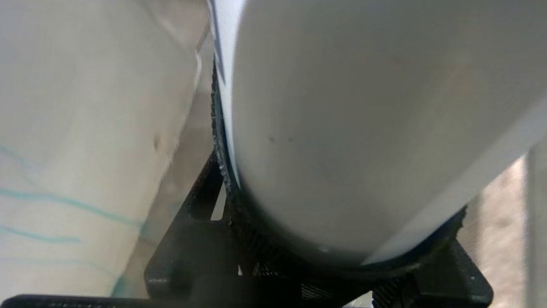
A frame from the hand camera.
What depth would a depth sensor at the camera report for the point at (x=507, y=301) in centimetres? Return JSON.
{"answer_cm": 28.7}

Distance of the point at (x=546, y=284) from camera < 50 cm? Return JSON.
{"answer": true}

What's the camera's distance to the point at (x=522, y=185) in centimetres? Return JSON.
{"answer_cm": 32.5}

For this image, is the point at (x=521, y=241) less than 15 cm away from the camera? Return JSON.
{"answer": false}

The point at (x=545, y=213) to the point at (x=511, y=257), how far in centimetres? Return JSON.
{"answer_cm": 6.5}

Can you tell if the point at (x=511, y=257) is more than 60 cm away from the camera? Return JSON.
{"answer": false}

